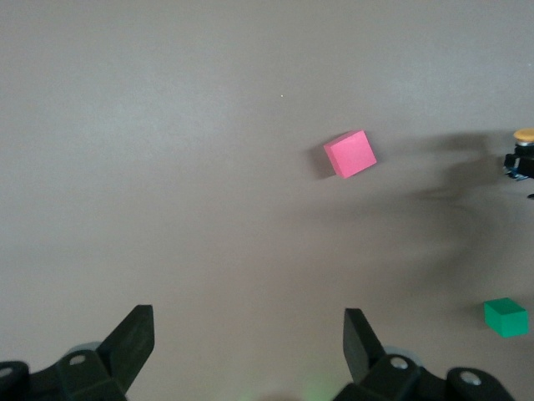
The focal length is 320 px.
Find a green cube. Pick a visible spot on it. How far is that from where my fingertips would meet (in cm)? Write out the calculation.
Where the fingertips would meet: pixel (249, 326), depth ~ 16.4 cm
Green cube: pixel (506, 317), depth ~ 60.5 cm
Ahead = object depth - fingertip depth = 60.5 - 16.4 = 44.1 cm
Right of the fingertips ~ 45.8 cm
Down from the fingertips ~ 15.2 cm
Distance = sqrt(ahead**2 + right**2 + down**2) = sqrt(44.1**2 + 45.8**2 + 15.2**2) = 65.4 cm
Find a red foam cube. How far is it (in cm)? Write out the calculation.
Location: (349, 152)
Edges: (331, 162), (369, 145)
Size in the image = sqrt((369 - 331)**2 + (162 - 145)**2) = 42 px
Actual size ~ 6.5 cm
Depth = focal length * actual size / size in the image = 320 * 6.5 / 42 = 49.5 cm
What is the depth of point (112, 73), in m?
0.550
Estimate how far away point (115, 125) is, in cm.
56.9
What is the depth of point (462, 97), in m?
0.568
